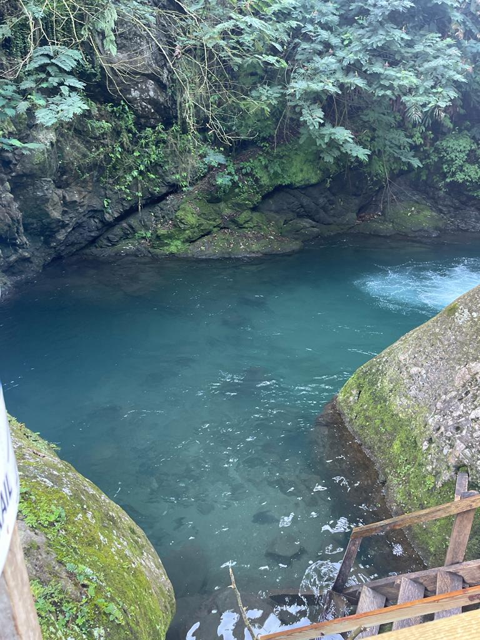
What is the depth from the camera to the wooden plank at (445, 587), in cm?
349.4
